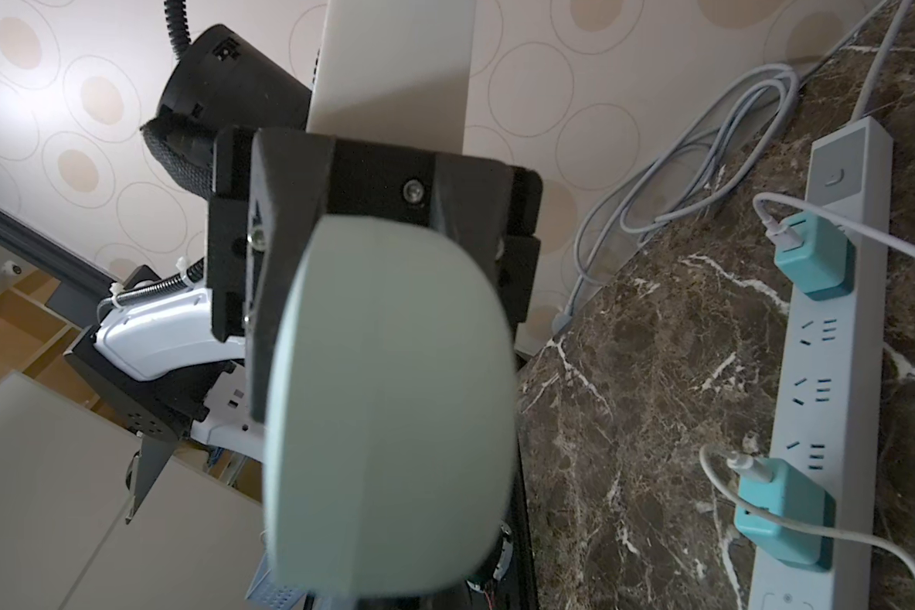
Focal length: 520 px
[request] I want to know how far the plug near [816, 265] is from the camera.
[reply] about 336mm
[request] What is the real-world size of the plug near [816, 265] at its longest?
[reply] about 64mm
